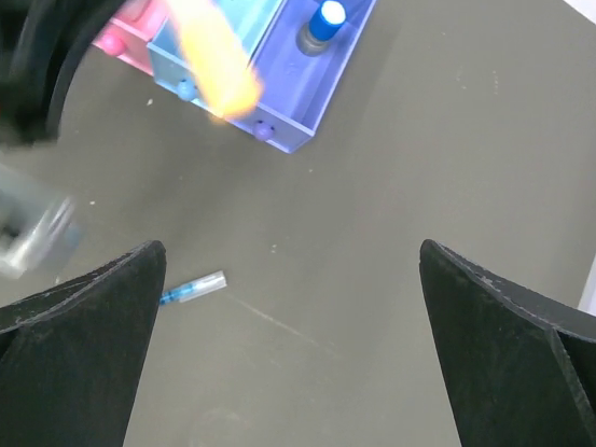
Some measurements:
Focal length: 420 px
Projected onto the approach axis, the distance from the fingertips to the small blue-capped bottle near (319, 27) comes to 29 centimeters.
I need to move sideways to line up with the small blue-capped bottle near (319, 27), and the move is 2 centimeters to the right.
